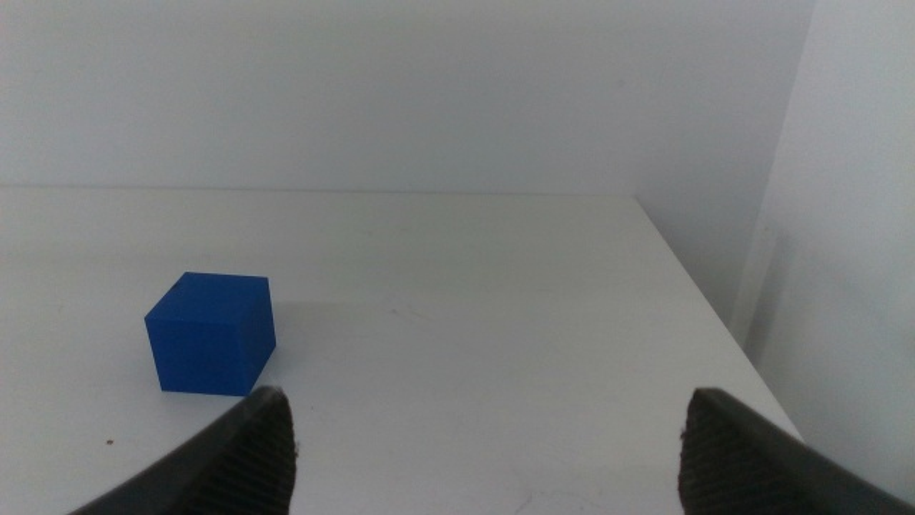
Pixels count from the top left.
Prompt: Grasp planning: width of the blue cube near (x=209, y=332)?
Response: 3.0 inches

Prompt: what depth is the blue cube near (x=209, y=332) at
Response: 13.8 inches

